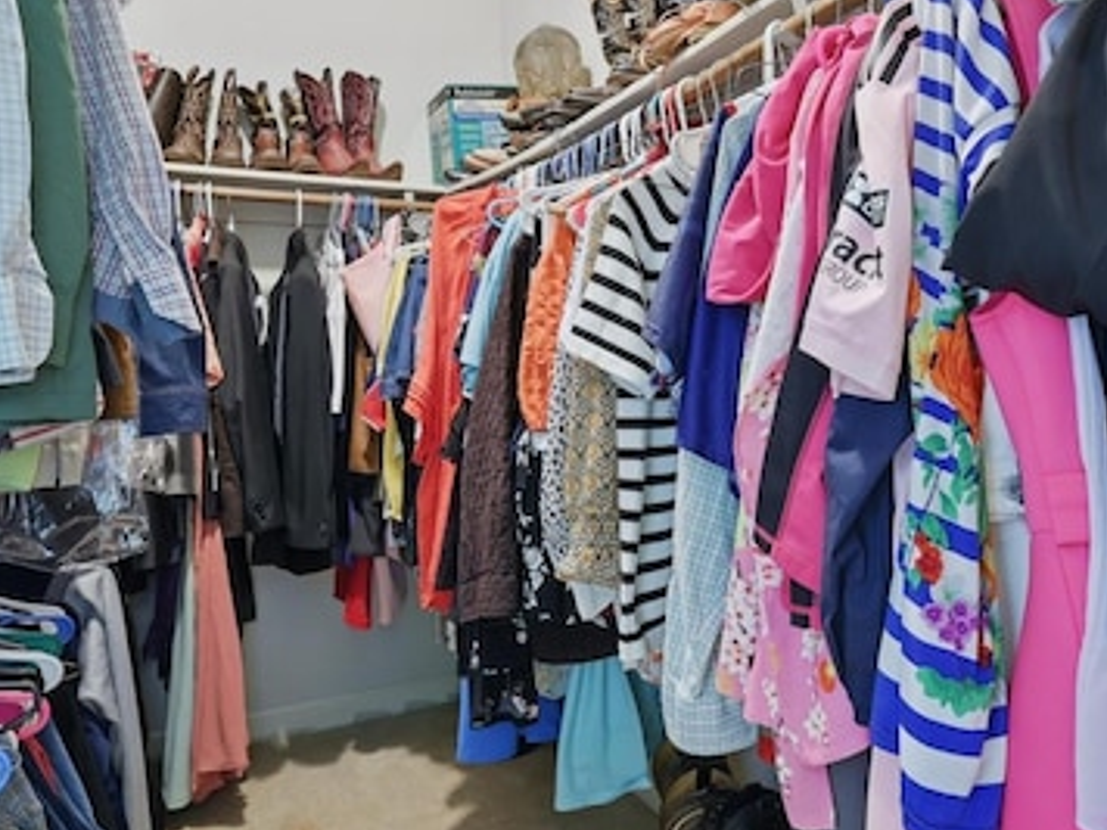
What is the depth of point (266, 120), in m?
2.53
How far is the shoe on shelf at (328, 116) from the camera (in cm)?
260.7
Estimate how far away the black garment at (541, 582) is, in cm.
136.7
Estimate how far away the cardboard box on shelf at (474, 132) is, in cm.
264.6
